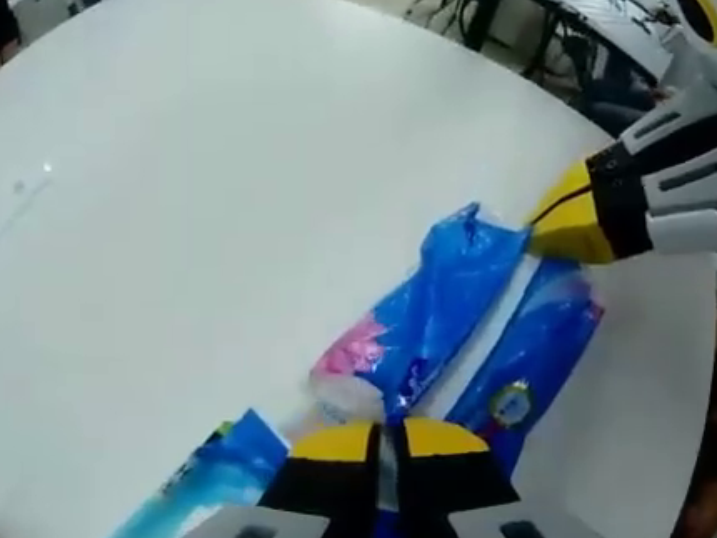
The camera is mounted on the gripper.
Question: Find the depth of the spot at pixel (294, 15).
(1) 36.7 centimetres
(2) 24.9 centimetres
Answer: (1)

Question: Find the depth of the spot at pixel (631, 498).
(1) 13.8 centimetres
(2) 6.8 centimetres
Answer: (1)

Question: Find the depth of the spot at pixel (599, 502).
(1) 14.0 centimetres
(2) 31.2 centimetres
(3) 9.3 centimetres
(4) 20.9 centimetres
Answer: (1)

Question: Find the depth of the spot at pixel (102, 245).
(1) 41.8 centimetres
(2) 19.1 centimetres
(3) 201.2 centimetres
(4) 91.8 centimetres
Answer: (2)

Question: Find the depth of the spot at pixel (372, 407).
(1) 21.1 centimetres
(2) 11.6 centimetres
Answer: (2)

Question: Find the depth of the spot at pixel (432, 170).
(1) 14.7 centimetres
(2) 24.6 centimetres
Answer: (2)

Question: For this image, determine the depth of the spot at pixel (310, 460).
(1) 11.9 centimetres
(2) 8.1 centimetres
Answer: (2)

